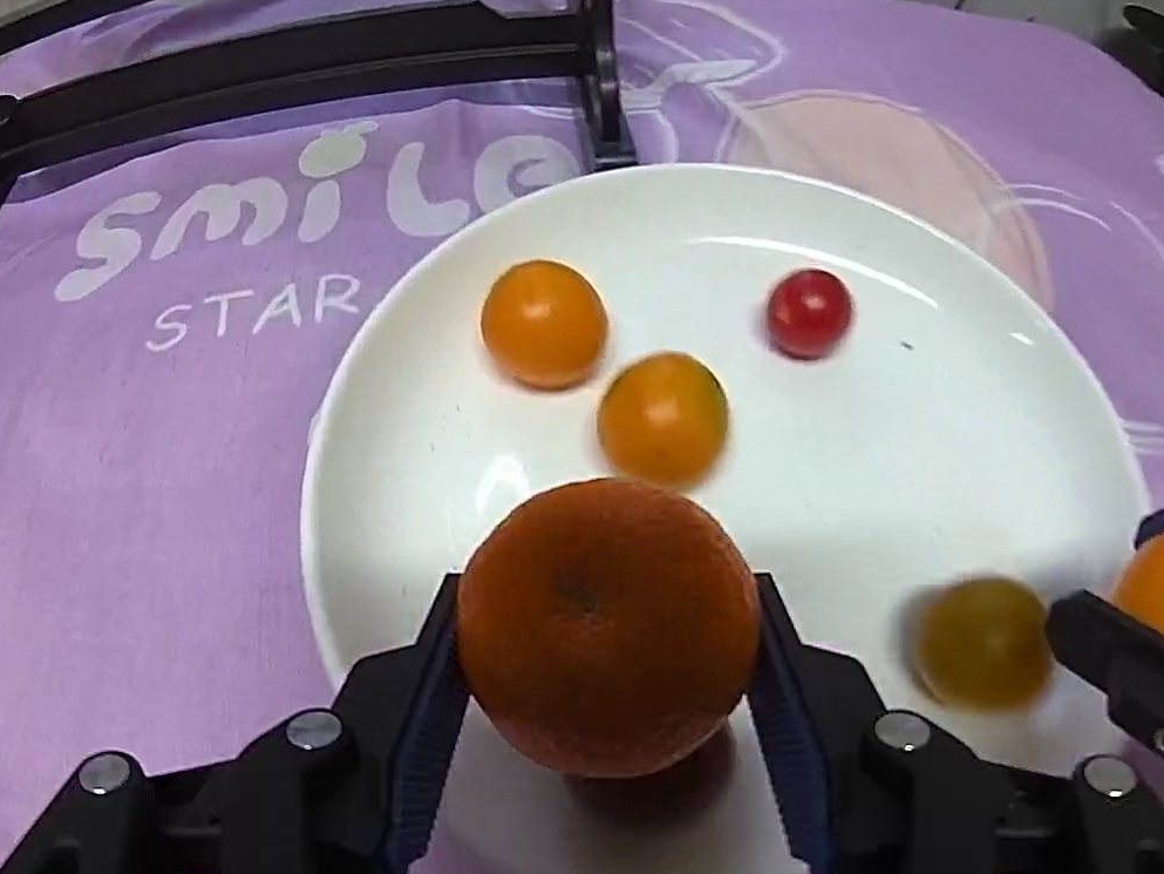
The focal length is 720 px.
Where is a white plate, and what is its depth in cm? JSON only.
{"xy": [957, 441], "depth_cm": 23.1}
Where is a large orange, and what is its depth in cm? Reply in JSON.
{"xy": [605, 610], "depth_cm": 9.3}
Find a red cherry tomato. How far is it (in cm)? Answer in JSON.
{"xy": [807, 314], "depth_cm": 22.8}
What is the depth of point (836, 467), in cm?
22.3
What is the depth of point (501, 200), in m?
0.279
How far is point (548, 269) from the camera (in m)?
0.213
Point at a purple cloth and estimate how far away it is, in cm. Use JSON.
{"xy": [19, 547], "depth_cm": 18.4}
